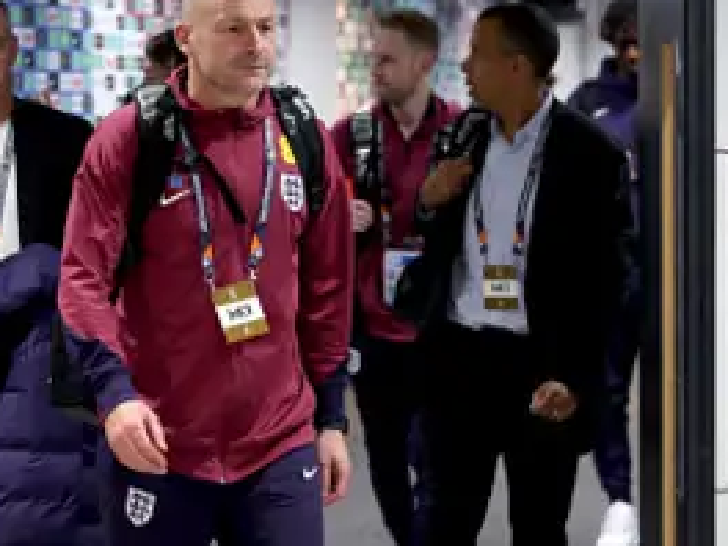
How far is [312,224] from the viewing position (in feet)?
16.2

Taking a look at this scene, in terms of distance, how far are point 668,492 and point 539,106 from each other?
129 centimetres

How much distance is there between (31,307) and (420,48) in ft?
6.70

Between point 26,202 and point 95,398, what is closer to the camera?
point 95,398

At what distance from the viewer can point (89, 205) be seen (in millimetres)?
4795

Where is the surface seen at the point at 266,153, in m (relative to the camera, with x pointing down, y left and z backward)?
(-0.20, 0.16, -4.88)

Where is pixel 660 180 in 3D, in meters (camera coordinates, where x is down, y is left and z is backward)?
(-0.17, -0.56, -5.48)

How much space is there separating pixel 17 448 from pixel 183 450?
1417mm

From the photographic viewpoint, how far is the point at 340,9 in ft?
52.4

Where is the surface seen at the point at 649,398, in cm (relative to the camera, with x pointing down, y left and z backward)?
(25, -56, -574)

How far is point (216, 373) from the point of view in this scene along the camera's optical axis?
478 centimetres

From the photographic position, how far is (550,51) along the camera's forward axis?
6.37 meters

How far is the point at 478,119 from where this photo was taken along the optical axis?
21.3 ft

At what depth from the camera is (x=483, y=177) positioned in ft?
21.1

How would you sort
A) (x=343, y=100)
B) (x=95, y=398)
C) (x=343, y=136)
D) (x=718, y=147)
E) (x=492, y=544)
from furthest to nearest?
(x=343, y=100)
(x=492, y=544)
(x=343, y=136)
(x=718, y=147)
(x=95, y=398)

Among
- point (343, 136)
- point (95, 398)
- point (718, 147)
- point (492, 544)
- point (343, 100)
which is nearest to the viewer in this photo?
point (95, 398)

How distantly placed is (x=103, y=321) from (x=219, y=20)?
52cm

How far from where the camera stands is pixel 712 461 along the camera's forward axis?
5.05 metres

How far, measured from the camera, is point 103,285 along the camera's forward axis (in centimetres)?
478

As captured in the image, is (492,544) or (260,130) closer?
(260,130)

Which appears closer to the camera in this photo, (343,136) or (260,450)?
(260,450)

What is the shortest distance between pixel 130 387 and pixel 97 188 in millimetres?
348

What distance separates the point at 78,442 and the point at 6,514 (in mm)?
215
